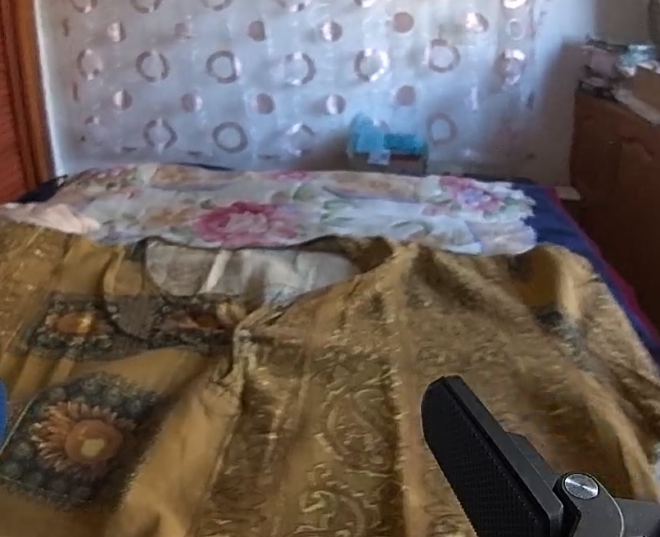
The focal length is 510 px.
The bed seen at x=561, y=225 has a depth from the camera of 1.25 meters.
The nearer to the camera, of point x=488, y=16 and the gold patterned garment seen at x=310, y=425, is the gold patterned garment seen at x=310, y=425.
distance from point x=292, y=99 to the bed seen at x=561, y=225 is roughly 1.27 meters
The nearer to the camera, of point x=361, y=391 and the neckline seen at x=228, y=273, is point x=361, y=391.
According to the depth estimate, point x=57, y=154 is 2.17 meters from the camera.
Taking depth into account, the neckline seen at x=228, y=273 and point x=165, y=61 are 1.87 meters apart.
